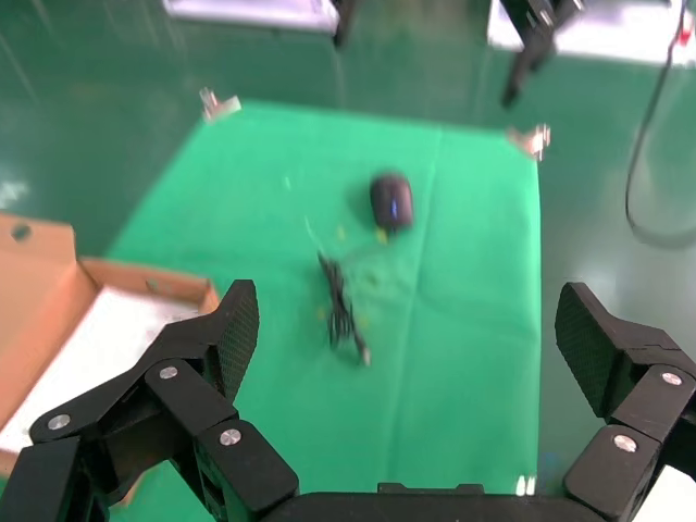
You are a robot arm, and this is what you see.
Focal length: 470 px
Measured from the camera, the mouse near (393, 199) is 615 mm away.
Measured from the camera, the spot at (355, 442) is 473 mm away.
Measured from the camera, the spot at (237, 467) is 81 mm away.
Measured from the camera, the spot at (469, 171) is 673 mm away.
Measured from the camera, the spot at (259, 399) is 506 mm away.
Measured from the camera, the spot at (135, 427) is 101 mm away.
